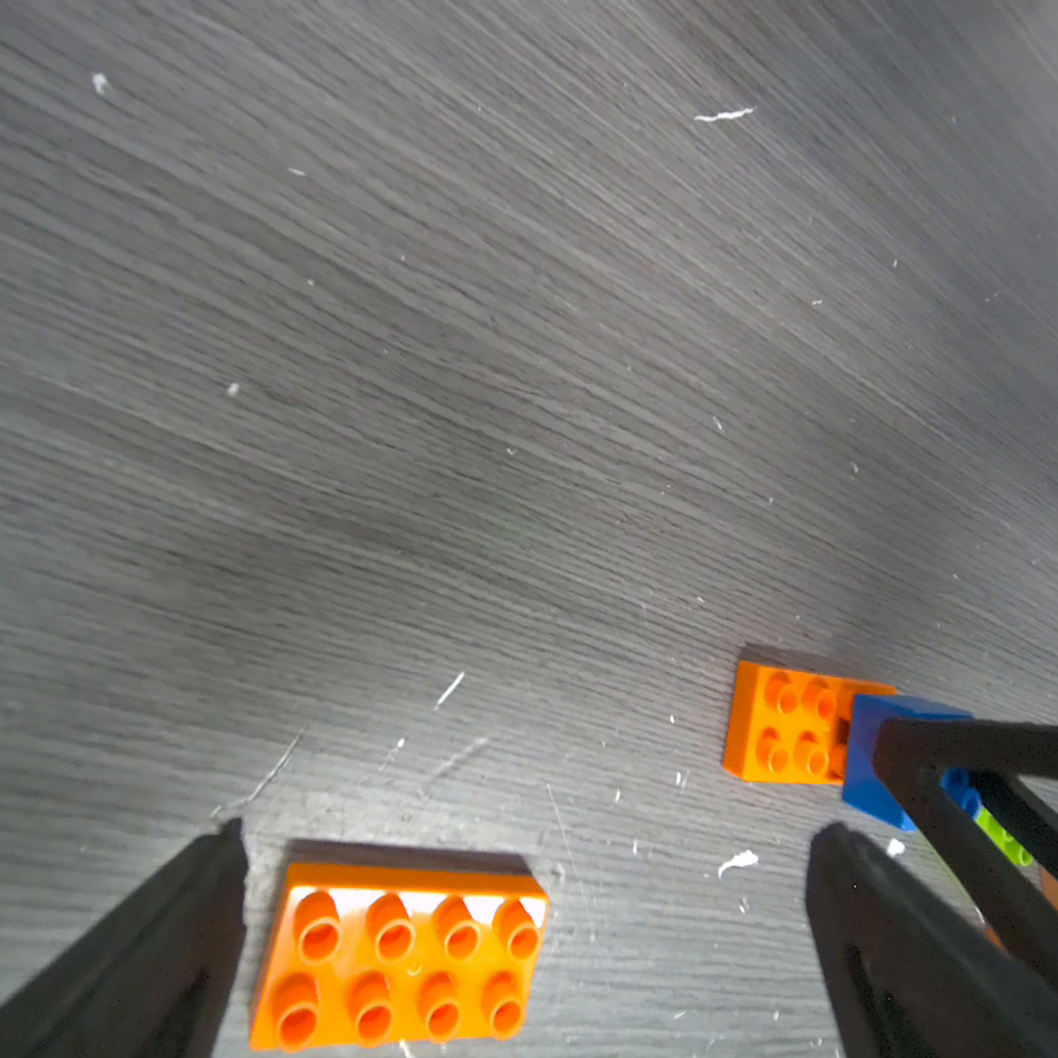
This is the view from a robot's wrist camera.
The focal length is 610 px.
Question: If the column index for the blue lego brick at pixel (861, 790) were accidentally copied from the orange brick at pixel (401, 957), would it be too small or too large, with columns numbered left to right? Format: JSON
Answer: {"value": "too small"}

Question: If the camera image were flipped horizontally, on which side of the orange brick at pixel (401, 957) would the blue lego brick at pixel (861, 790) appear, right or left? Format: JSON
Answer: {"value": "left"}

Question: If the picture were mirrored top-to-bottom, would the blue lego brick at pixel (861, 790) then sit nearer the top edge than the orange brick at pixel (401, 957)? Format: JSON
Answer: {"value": "no"}

